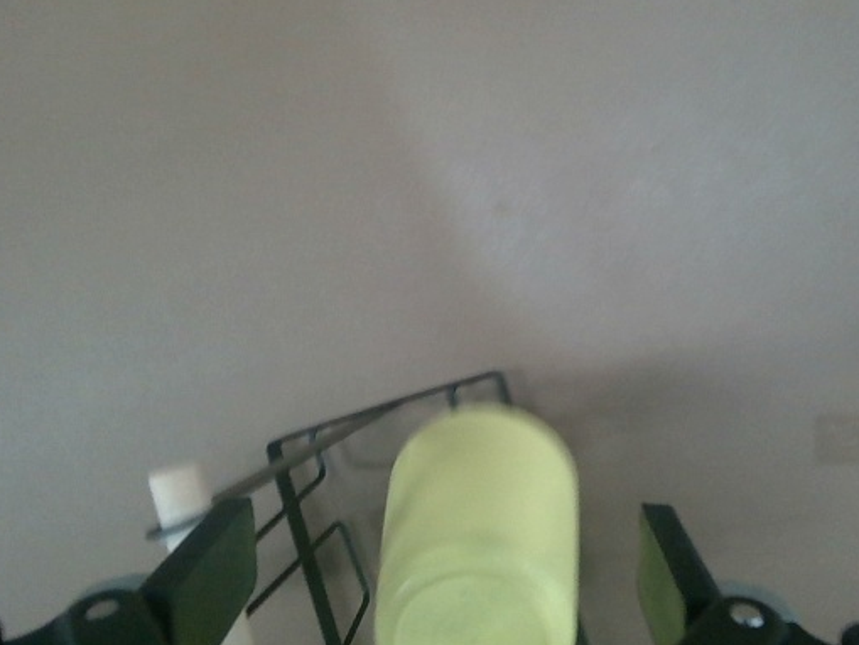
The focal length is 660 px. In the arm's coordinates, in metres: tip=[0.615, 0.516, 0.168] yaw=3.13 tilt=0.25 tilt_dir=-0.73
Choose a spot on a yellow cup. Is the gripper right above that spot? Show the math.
Yellow cup: pixel (480, 539)
Spot straight below the gripper: (461, 505)
Offset right in the picture: about 0.006 m
Offset up in the picture: about -0.006 m
Picture right, in the arm's axes = (cos(yaw), sin(yaw)) = (cos(3.13), sin(3.13)) = (-1.000, 0.012)
Picture up, in the arm's axes = (-sin(yaw), cos(yaw)) = (-0.012, -1.000)
Move = offset right * picture right + offset up * picture up = 0.006 * (-1.000, 0.012) + (-0.006) * (-0.012, -1.000) = (-0.006, 0.006) m
Target = tip + move = (0.615, 0.516) + (-0.006, 0.006) = (0.609, 0.522) m
Distance to move = sqrt((-0.006)^2 + 0.006^2) = 0.008 m
Lined up (within 0.02 m)? 0.008 < 0.02, so yes
